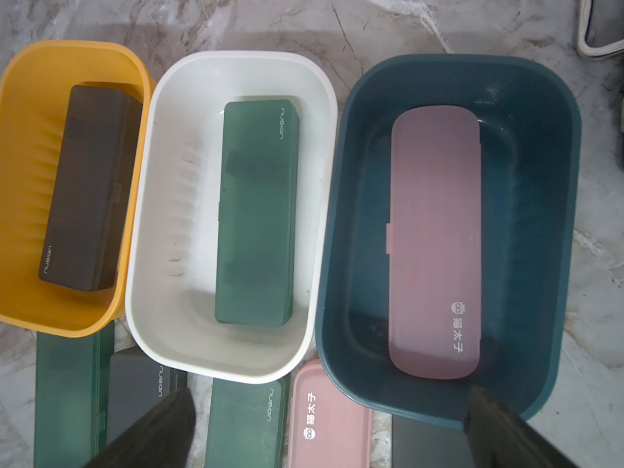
tcp to the pink case at pixel <433, 229> along the approach axis, how far
A. 16 cm
B. 8 cm

A

To center the blue bin at pixel <521, 101> on the gripper's axis, what sideways and vertical motion is required?
A. left: 14 cm, up: 8 cm
B. left: 14 cm, down: 8 cm
C. right: 14 cm, down: 8 cm
D. right: 14 cm, up: 8 cm

D

Which direction and how far sideways to align the fingertips with the yellow bin at pixel <35, 304>?
A. left: 29 cm
B. right: 29 cm

A

how far is the blue bin at pixel <521, 101> in front of gripper along the direction its pointing
A. 37 cm
B. 18 cm
C. 13 cm
D. 26 cm

B

Distance, please: fingertips to the white bin at pixel <178, 333>.
A. 10 cm
B. 33 cm
C. 22 cm
D. 15 cm

C

Lateral shift needed to align the end effector with the pink case at pixel <433, 229>?
A. right: 8 cm
B. left: 8 cm

A

